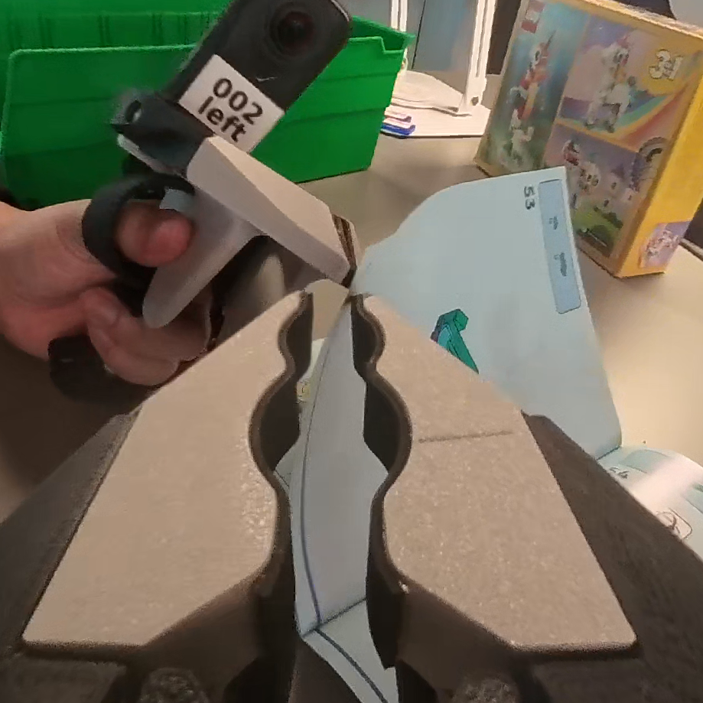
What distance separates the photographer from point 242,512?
0.259ft

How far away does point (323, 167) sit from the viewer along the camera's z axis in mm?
475

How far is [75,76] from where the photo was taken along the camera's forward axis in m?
0.309

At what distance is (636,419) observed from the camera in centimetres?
29.9

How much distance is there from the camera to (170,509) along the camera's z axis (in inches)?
3.12

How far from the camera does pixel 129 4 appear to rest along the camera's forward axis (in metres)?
0.497

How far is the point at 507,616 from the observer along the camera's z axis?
2.65 inches

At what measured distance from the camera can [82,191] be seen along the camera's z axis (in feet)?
1.146

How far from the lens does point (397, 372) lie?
105 millimetres
